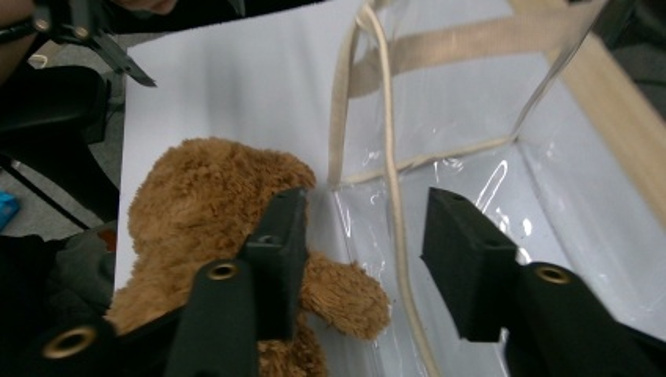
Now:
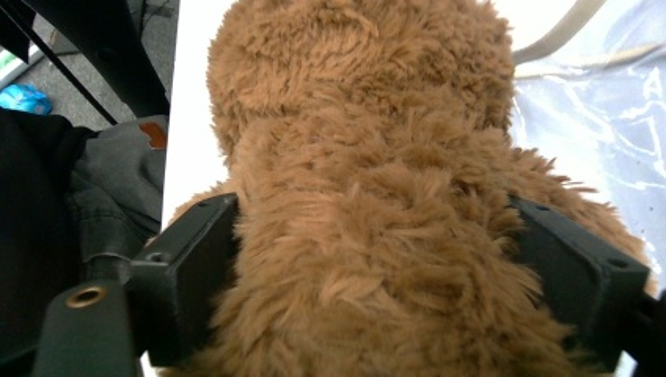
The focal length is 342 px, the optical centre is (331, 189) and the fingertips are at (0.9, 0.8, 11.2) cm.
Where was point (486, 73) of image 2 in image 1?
[265, 204]
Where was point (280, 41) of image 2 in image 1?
[157, 206]
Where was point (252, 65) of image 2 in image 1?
[145, 218]
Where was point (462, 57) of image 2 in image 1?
[248, 200]
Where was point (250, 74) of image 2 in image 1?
[145, 223]
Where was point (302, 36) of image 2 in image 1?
[166, 203]
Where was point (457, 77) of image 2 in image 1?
[244, 210]
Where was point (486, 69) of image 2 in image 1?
[265, 203]
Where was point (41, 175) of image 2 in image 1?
[24, 290]
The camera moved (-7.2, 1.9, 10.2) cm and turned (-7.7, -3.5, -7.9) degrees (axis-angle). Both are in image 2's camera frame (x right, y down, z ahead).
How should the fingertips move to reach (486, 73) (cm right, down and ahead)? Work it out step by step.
Same point in image 1: (265, 204)
Lens distortion: small
Corrected for the turn = (265, 204) rotated by (7.7, 3.5, 7.9) degrees = (288, 150)
Parallax in x = 288 - 486 = -198 px
Pixels from centre = 288 - 331 = -43 px
Depth = (focal length · move right - pixels from centre · move ahead) / parallax = (342 · (-7.2) - (-43) · 10.2) / (-198) = (-2462.4 - (-438.6)) / (-198) = -2023.8 / (-198) = 10.2 cm
Right of the camera = (x - centre x) · depth / focal length = (486 - 331) · 10.2 / 342 = 4.6 cm
Down from the camera = (y - centre y) · depth / focal length = (73 - 189) · 10.2 / 342 = -3.5 cm
From the fingertips = (right, down, depth) - fingertips = (4.6, -3.5, 10.2) - (0.9, 0.8, 11.2) = (3.7, -4.3, -1.0) cm
Between the fingers? no
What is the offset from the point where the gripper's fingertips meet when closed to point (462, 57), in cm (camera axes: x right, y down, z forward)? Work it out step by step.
Same point in image 1: (248, 200)
Lens distortion: small
Corrected for the turn = (248, 200) rotated by (7.7, 3.5, 7.9) degrees = (272, 144)
Parallax in x = 272 - 462 = -190 px
Pixels from centre = 272 - 331 = -59 px
Depth = (focal length · move right - pixels from centre · move ahead) / parallax = (342 · (-7.2) - (-59) · 10.2) / (-190) = (-2462.4 - (-601.8)) / (-190) = -1860.6 / (-190) = 9.8 cm
Right of the camera = (x - centre x) · depth / focal length = (462 - 331) · 9.8 / 342 = 3.8 cm
Down from the camera = (y - centre y) · depth / focal length = (57 - 189) · 9.8 / 342 = -3.8 cm
From the fingertips = (right, down, depth) - fingertips = (3.8, -3.8, 9.8) - (0.9, 0.8, 11.2) = (2.9, -4.6, -1.4) cm
Between the fingers? no
